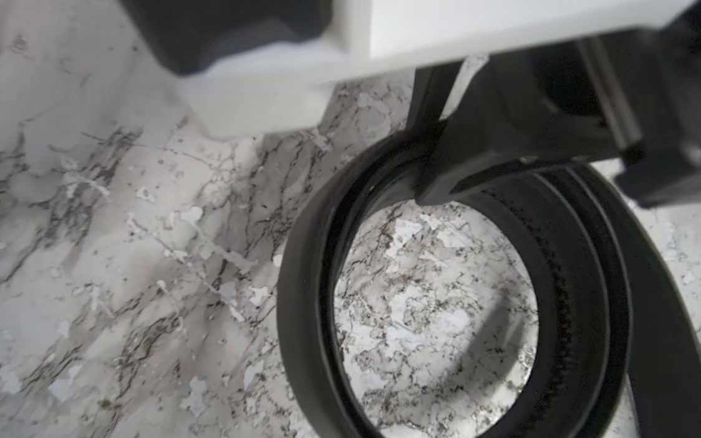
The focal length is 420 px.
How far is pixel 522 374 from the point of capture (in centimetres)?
20.8

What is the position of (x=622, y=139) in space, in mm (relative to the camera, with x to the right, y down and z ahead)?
(51, -13, 85)

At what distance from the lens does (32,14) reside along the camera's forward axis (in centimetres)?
22.5

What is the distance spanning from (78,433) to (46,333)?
47 millimetres

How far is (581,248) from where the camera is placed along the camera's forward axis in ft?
0.549

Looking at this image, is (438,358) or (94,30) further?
(94,30)

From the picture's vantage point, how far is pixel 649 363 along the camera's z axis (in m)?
0.205

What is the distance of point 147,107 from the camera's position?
0.219m

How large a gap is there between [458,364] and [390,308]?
0.042 metres

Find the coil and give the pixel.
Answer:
[304, 316]

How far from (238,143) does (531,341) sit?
6.99 inches

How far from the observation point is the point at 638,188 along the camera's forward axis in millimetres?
85

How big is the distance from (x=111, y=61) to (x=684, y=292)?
12.73 inches

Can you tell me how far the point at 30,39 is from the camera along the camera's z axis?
0.725 feet

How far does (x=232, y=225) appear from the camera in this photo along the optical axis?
209mm

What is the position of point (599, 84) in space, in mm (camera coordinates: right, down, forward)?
(46, -23, 85)

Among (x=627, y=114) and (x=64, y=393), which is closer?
(x=627, y=114)

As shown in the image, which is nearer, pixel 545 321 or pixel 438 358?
pixel 545 321
